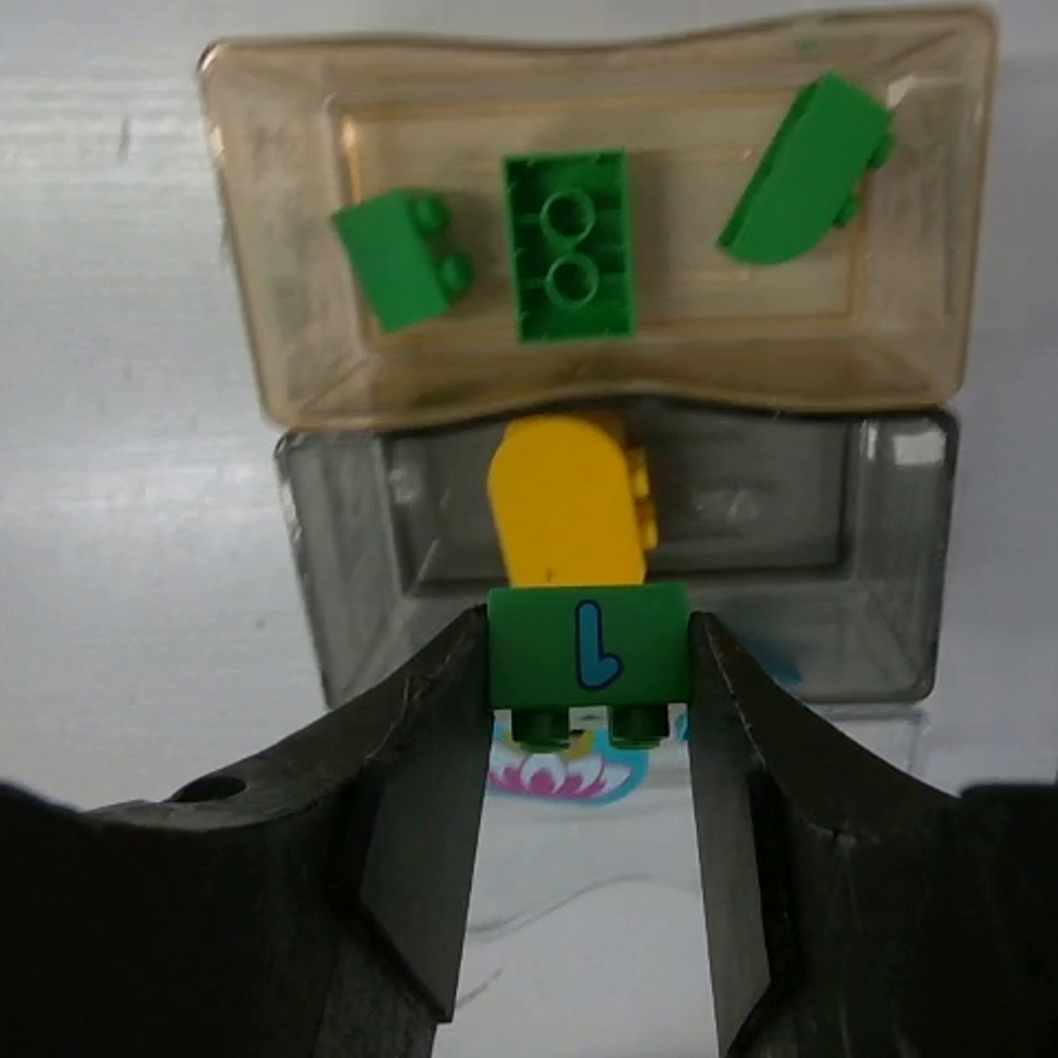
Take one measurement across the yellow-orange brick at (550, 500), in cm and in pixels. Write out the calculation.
Real size ~ 4.3 cm
Edges: (490, 502), (644, 499)
Apparent size = sqrt((644 - 490)**2 + (502 - 499)**2) = 154 px
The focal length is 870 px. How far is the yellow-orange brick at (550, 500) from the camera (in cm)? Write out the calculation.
Depth = focal length * real size / apparent size = 870 * 4.3 / 154 = 24.3 cm
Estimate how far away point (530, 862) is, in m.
0.333
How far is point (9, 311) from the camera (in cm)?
25.3
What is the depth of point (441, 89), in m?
0.231
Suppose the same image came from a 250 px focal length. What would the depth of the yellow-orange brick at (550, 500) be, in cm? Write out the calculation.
Depth = focal length * real size / apparent size = 250 * 4.3 / 154 = 7.0 cm
